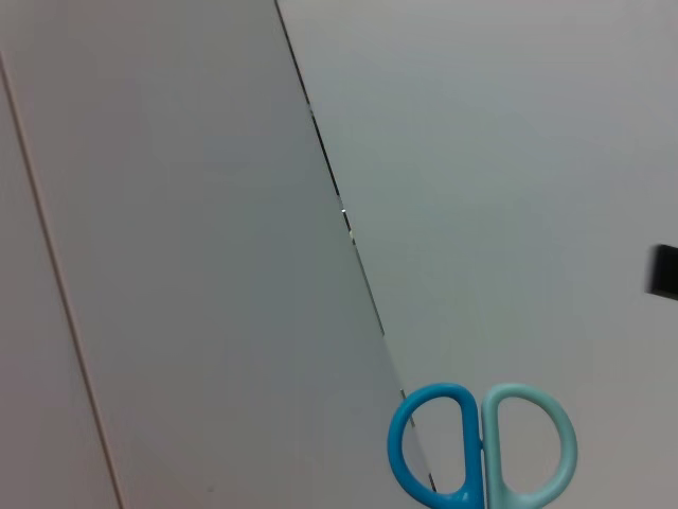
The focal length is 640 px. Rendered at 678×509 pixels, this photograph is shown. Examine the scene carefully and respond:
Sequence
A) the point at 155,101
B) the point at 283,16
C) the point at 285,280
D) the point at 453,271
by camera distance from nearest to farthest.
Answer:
the point at 155,101, the point at 285,280, the point at 453,271, the point at 283,16

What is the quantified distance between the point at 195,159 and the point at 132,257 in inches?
5.27

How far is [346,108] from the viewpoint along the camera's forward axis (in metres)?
0.783

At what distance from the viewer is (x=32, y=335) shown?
1.327 ft

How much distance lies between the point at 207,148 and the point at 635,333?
45.2cm

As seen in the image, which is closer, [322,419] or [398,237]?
[322,419]

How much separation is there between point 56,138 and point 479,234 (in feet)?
1.440

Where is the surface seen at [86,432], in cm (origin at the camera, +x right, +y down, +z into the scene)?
(-15.5, 11.1, 41.3)

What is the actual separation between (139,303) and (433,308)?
14.46 inches

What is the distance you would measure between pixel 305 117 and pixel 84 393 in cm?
46.3

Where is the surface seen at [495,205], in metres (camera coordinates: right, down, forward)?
(0.177, -0.057, 0.702)

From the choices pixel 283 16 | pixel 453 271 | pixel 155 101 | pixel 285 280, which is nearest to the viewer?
pixel 155 101

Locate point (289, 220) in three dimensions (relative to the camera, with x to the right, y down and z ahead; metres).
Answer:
(-0.044, -0.040, 0.682)

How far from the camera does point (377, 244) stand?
0.771 meters

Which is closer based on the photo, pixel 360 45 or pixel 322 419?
pixel 322 419

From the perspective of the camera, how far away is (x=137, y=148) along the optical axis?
53.0cm

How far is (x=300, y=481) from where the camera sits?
0.562 meters

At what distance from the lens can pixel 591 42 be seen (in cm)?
65.4

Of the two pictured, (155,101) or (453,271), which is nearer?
(155,101)

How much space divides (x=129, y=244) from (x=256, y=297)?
0.142m

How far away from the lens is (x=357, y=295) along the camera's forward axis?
2.453ft

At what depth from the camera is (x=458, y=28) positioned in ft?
2.349

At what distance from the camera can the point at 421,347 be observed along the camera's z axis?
748mm
